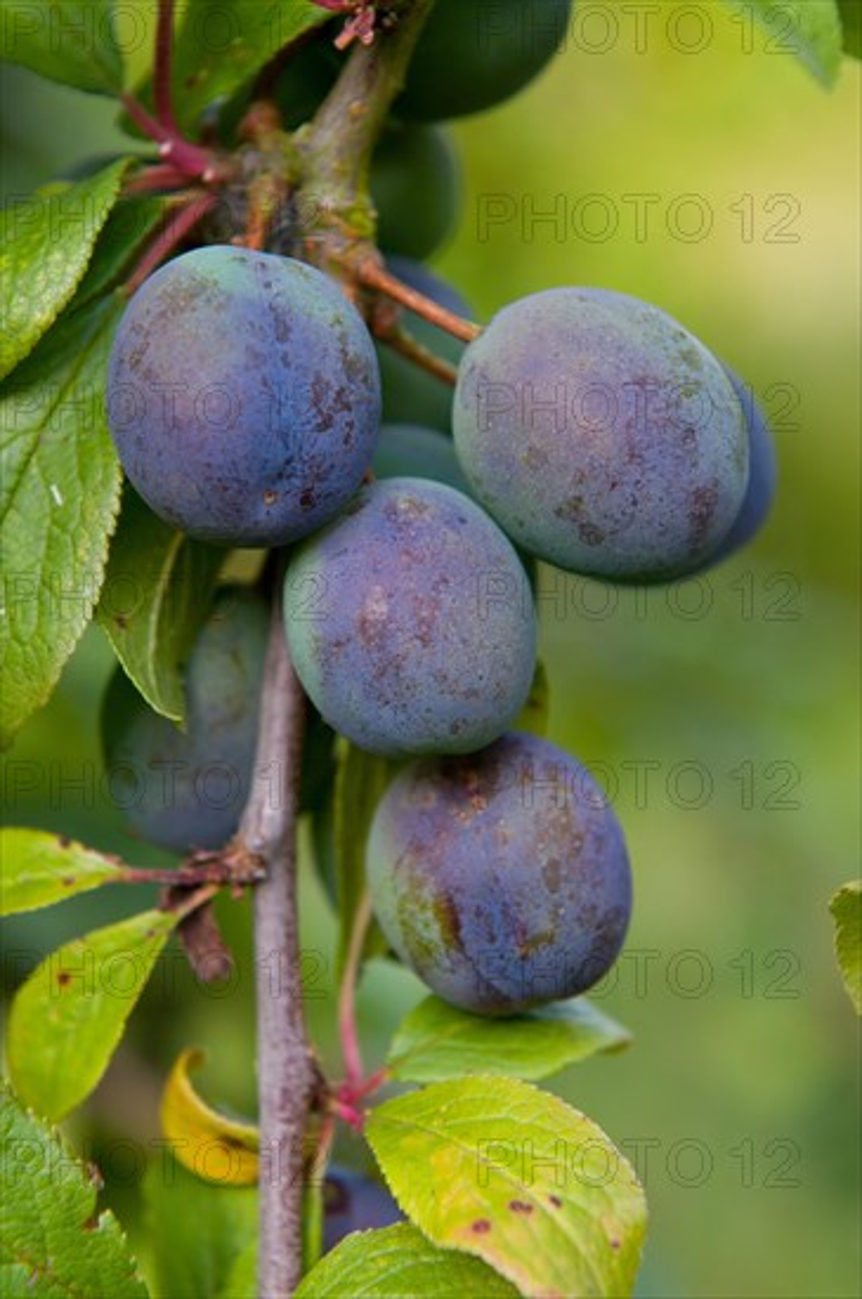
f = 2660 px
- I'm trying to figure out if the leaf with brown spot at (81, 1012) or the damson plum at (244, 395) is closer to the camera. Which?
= damson plum
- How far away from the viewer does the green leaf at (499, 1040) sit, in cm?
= 29.6
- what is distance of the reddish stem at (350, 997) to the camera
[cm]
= 31.7
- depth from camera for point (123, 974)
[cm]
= 29.3
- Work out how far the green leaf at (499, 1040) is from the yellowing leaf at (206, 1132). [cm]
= 3.9
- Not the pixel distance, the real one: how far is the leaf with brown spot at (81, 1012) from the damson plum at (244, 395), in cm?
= 7.9
